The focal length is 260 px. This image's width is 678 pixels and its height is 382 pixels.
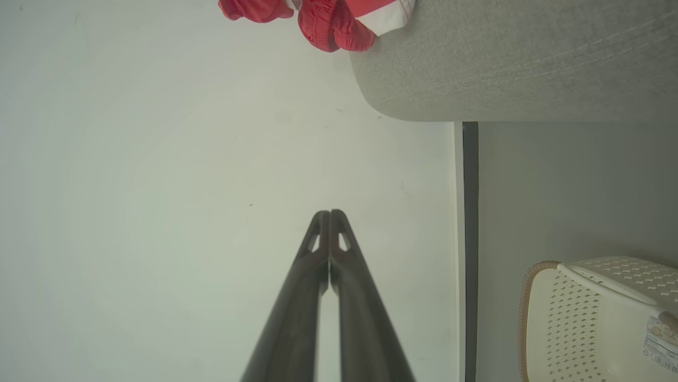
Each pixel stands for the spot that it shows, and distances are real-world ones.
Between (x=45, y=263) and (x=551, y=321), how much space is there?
3.297 ft

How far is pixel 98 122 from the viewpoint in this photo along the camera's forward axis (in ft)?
1.644

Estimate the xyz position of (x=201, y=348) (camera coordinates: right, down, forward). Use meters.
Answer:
(-0.357, 0.413, 0.667)

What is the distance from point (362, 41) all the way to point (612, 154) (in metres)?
0.413

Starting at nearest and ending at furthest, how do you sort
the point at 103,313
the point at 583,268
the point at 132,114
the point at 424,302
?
the point at 583,268 < the point at 132,114 < the point at 103,313 < the point at 424,302

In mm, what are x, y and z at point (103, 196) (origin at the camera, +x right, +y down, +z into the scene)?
(-496, 14, 535)

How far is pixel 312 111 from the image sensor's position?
0.572 metres

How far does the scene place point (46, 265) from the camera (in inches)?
21.21

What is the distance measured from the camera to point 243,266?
0.635 m

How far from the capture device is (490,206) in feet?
2.179

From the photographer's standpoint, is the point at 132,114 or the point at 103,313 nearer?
the point at 132,114

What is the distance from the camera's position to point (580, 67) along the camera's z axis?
12.4cm

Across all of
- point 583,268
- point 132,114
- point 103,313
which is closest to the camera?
point 583,268

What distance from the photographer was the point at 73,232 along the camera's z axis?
0.537 metres

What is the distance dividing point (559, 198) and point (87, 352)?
3.618 ft

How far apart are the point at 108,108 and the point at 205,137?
0.185 metres

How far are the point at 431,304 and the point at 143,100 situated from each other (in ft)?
2.884

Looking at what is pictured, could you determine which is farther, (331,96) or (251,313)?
(251,313)

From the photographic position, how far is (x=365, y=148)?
612 mm

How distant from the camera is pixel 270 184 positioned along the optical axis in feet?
1.959

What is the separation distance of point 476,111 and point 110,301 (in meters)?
0.816

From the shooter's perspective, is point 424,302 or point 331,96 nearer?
point 331,96

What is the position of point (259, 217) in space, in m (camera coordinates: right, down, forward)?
(-0.184, 0.064, 0.612)
